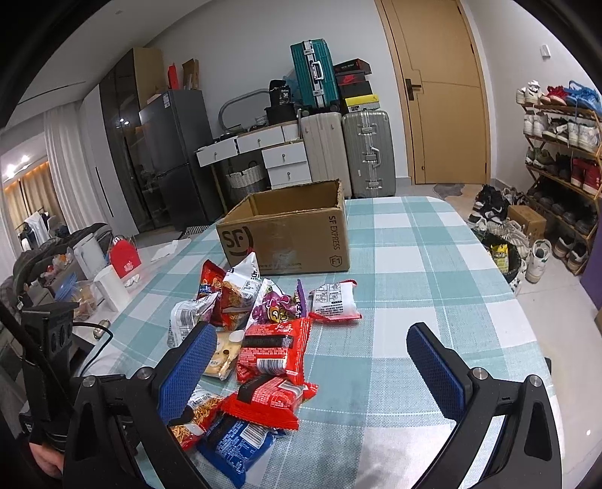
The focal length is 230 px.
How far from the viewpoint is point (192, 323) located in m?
0.26

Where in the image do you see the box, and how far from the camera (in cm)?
(289,233), 35.9 cm

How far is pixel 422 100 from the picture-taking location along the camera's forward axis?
172.6 centimetres

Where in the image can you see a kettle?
[88, 254]

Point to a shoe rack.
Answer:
[561,162]

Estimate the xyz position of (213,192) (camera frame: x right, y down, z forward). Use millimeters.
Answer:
(-1072, -725, 2285)

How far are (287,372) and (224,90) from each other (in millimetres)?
2757

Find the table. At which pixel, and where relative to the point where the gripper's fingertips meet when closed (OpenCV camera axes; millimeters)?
[433,286], offset (180, 4, 179)

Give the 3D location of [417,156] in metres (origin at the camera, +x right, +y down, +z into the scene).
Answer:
(1.123, -1.085, 2.073)

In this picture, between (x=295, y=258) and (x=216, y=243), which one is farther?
(x=216, y=243)

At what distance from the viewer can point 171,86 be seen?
5.646ft

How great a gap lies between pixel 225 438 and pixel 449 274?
366 millimetres

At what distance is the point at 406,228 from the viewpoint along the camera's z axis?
467mm

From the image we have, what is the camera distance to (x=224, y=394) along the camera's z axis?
220mm

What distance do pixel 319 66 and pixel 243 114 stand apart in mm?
1003

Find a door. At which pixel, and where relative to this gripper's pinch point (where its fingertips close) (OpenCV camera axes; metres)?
[440,90], offset (1.329, -1.767, 1.481)

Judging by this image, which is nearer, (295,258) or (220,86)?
(295,258)

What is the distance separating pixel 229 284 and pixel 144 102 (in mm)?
2954

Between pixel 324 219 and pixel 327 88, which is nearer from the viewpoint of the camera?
pixel 324 219

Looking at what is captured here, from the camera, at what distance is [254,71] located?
5.780 ft

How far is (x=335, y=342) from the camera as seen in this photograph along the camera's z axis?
10.39 inches

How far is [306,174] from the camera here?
6.286 feet
